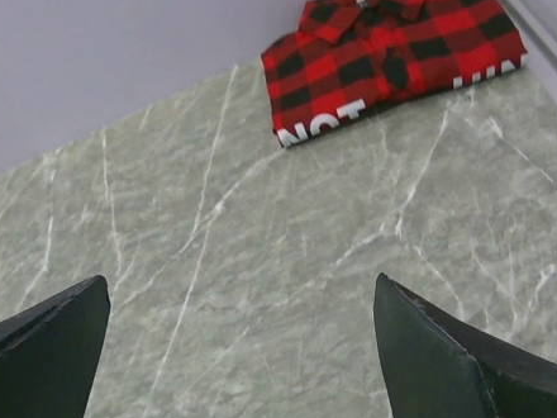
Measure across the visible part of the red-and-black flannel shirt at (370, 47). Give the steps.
Real size ≈ 28.3 cm
Edges: (267, 83), (499, 4)
Apparent size = √((499 − 267)² + (83 − 4)²) = 245 px
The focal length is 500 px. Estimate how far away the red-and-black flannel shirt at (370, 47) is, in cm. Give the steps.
Depth = focal length × real size / apparent size = 500 × 28.3 / 245 = 57.8 cm
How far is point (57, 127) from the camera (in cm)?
82.0
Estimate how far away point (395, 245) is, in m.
0.47
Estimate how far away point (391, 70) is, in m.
0.54
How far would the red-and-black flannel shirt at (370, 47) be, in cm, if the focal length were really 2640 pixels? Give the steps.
Depth = focal length × real size / apparent size = 2640 × 28.3 / 245 = 304.9 cm
